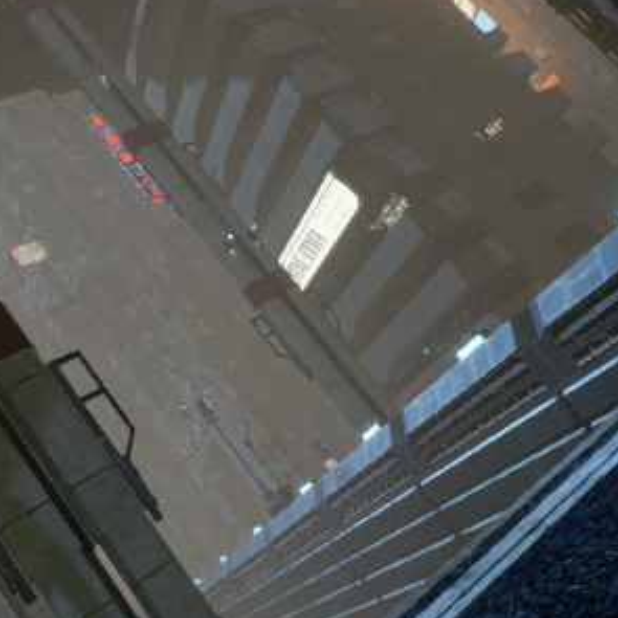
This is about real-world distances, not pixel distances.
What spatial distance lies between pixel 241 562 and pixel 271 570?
2705 mm

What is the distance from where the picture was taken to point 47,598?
8.84 meters

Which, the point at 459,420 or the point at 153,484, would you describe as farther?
the point at 153,484

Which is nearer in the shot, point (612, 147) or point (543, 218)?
point (543, 218)

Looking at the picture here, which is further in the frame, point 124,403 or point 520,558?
point 124,403

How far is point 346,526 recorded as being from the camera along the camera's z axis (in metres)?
25.5

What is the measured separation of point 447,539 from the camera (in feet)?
70.2

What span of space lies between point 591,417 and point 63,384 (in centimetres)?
1232

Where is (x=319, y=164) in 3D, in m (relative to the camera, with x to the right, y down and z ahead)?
(0.16, -6.74, 35.86)

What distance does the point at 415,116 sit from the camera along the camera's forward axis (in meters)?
38.2

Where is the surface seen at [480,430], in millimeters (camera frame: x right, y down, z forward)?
(4658, 3553, 19608)

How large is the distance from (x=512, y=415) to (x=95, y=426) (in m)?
11.9

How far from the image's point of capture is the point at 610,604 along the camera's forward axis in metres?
2.44

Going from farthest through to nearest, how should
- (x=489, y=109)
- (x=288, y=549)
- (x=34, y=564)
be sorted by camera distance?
(x=489, y=109), (x=288, y=549), (x=34, y=564)

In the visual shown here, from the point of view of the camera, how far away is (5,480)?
371 inches

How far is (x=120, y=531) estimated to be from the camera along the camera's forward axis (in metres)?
9.77

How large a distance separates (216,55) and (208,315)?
27934mm

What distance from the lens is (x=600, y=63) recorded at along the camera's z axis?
60.2 meters

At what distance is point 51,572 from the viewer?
8.95 m

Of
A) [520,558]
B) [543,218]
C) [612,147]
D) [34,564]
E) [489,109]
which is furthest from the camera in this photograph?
[612,147]

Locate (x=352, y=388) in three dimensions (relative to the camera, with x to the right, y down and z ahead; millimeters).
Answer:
(1625, 3377, 27707)

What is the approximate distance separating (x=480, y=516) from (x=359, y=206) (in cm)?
1806

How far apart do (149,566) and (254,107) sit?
106ft
